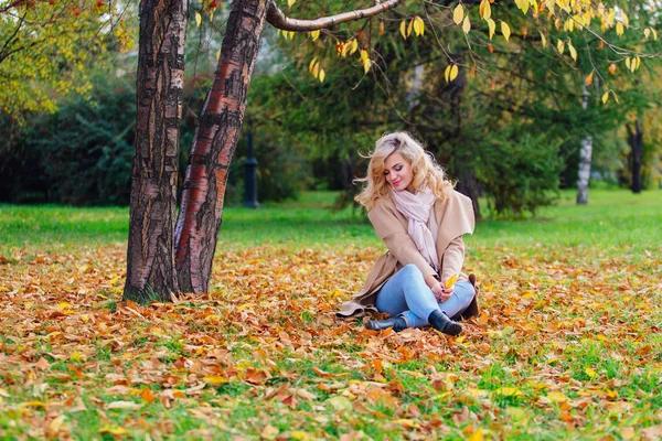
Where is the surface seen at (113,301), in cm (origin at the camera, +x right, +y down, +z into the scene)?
(-165, 61, 593)

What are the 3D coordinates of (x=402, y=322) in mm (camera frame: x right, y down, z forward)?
(473, 678, 5215)

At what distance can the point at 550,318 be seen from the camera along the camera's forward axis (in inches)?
238

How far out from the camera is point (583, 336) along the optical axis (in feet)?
17.6

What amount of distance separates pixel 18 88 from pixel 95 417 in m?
11.0

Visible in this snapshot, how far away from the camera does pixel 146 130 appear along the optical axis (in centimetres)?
555

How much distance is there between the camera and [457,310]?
5.60m

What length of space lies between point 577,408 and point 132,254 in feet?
10.9

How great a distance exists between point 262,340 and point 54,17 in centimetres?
797

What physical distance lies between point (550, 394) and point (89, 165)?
21458mm

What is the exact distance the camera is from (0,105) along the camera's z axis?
13.6 meters

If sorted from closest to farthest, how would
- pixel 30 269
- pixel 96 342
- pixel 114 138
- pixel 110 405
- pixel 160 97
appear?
pixel 110 405, pixel 96 342, pixel 160 97, pixel 30 269, pixel 114 138

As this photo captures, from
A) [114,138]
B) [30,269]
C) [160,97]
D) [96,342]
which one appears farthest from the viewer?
[114,138]

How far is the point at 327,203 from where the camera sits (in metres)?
26.7

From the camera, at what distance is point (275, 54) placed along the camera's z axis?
20.7 meters

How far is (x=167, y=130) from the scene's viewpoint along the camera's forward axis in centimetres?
559

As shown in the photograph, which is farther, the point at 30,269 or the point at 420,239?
the point at 30,269

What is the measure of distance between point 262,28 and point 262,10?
15cm

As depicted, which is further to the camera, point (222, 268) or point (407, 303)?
point (222, 268)

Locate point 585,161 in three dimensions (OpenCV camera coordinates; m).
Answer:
(8.31, -1.93, 25.62)

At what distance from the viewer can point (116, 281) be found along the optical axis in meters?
7.27

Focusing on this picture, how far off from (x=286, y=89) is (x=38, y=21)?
18.4 ft

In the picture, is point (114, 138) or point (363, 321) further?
point (114, 138)
